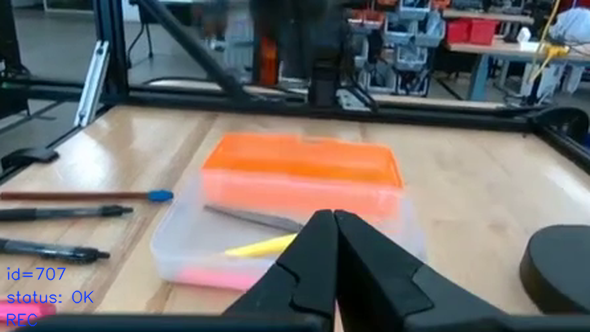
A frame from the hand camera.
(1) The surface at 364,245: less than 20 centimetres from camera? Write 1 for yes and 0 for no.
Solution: 1
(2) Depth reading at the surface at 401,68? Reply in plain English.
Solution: Approximately 211.4 centimetres.
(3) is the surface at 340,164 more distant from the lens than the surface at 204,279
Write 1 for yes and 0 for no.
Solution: 1
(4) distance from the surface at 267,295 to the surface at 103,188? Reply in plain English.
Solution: I'd say 44.5 centimetres.
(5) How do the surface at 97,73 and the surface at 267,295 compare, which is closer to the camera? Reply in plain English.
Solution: The surface at 267,295 is closer.
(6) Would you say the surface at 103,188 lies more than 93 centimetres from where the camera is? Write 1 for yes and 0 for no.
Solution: 0
